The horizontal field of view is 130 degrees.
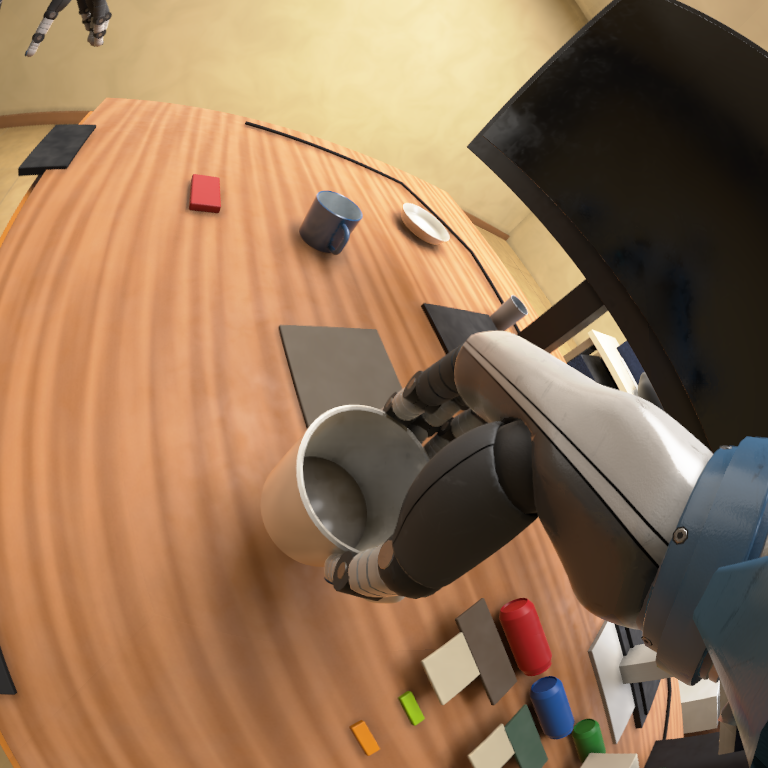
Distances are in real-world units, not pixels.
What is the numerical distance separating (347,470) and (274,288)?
33.1cm

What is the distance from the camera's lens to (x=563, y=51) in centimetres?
42.0

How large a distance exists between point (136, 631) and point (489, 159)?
38.55 inches

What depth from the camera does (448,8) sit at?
1485 millimetres

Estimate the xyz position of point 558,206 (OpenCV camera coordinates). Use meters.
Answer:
(0.320, -0.325, 0.506)

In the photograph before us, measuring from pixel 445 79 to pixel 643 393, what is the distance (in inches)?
120.40

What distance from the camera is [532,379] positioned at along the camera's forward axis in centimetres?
10.5

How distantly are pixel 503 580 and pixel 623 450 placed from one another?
50.4 cm

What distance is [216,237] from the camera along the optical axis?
48.9cm

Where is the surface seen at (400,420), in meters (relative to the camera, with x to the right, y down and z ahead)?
(0.012, 0.027, 0.254)

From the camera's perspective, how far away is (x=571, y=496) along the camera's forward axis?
7.2 cm

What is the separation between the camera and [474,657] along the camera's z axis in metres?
0.305

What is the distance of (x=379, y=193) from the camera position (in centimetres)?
96.2

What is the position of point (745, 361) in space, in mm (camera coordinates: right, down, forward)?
(522, -33, 289)

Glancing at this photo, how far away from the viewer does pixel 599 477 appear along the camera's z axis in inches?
2.69

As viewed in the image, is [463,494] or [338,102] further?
[338,102]

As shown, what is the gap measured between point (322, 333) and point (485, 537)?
1.448ft

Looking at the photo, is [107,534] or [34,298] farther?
[34,298]

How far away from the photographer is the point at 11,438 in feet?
0.627

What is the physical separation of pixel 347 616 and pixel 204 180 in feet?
2.479

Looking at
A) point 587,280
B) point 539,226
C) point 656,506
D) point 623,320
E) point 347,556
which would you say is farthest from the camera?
point 539,226

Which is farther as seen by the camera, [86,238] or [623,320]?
[623,320]

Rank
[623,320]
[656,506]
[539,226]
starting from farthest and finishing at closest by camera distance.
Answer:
[539,226], [623,320], [656,506]
